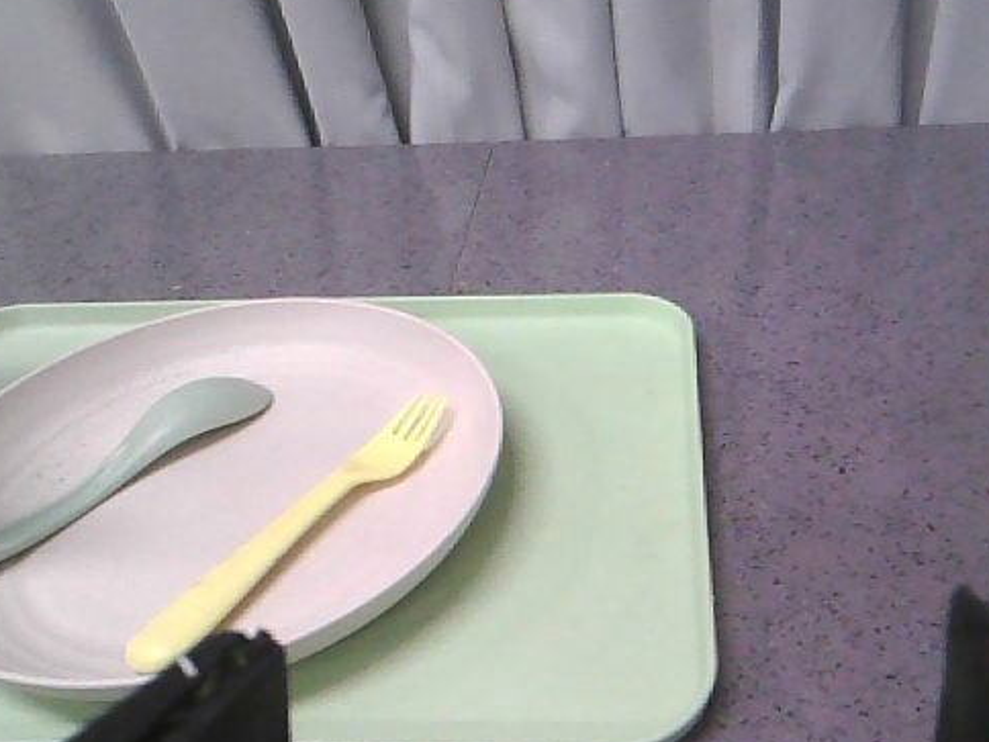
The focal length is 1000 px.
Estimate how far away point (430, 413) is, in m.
0.443
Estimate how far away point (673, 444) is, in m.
0.425
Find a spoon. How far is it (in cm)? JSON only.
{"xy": [199, 407], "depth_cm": 43.0}
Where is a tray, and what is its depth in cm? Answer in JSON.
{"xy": [558, 638], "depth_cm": 34.5}
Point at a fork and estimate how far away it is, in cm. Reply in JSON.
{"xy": [395, 448], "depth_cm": 42.6}
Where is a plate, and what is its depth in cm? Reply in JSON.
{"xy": [45, 622], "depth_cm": 36.0}
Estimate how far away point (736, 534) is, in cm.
38.3
